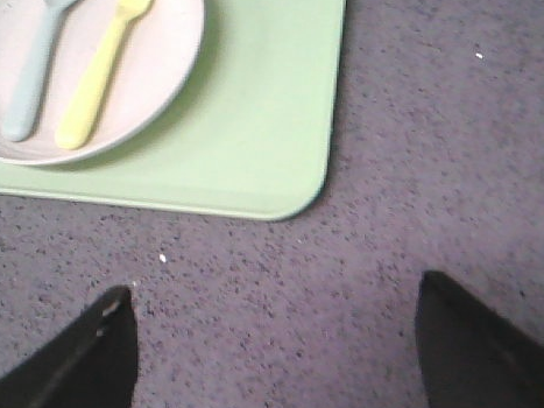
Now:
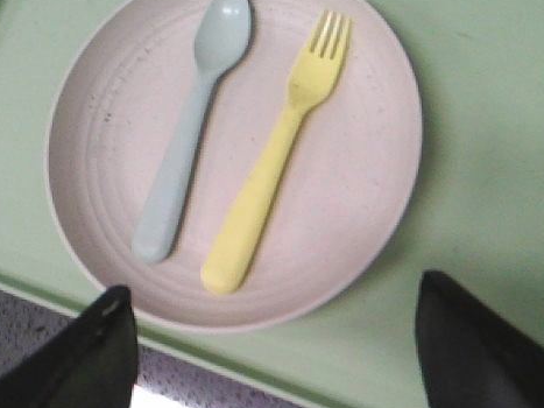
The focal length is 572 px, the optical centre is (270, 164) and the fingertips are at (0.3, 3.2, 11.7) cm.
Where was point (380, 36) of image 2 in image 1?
out of view
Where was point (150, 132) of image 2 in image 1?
[14, 60]
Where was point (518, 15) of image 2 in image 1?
out of view
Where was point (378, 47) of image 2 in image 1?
out of view
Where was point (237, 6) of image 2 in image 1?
out of view
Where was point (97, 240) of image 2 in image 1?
out of view
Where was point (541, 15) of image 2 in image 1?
out of view
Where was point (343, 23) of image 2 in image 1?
out of view
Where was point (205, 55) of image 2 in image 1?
out of view
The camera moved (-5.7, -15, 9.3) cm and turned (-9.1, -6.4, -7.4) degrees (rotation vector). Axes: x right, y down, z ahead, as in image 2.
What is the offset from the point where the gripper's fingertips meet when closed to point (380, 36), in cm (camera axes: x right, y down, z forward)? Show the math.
In image 1: out of view, so can't triangulate
Estimated depth ≈ 30.2 cm
Right of the camera = (x - centre x) · depth / focal length = (380 - 270) · 30.2 / 572 = 5.8 cm
Down from the camera = (y - centre y) · depth / focal length = (36 - 164) · 30.2 / 572 = -6.8 cm
From the fingertips = (right, down, depth) - fingertips = (5.8, -6.8, 30.2) - (0.3, 3.2, 11.7) = (5.5, -10.0, 18.5) cm
If I closed now, would that point be between the fingertips? no
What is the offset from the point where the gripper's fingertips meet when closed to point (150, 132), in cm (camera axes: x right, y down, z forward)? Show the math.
In image 1: (14, 60)
Lens distortion: small
With the camera's turn undone = (14, 60) rotated by (9.1, 6.4, 7.4) degrees = (99, -60)
Disparity in y = -60 - 132 = -192 px
Pixels from centre = -60 - 164 = -224 px
Depth = (focal length · move down - pixels from centre · move ahead) / disparity = (572 · (-15) - (-224) · 9.3) / (-192) = (-8580 - (-2083.2)) / (-192) = -6496.8 / (-192) = 33.8 cm
Right of the camera = (x - centre x) · depth / focal length = (150 - 270) · 33.8 / 572 = -7.1 cm
Down from the camera = (y - centre y) · depth / focal length = (132 - 164) · 33.8 / 572 = -1.9 cm
From the fingertips = (right, down, depth) - fingertips = (-7.1, -1.9, 33.8) - (0.3, 3.2, 11.7) = (-7.4, -5.1, 22.1) cm
If I closed now, would that point be between the fingertips? no
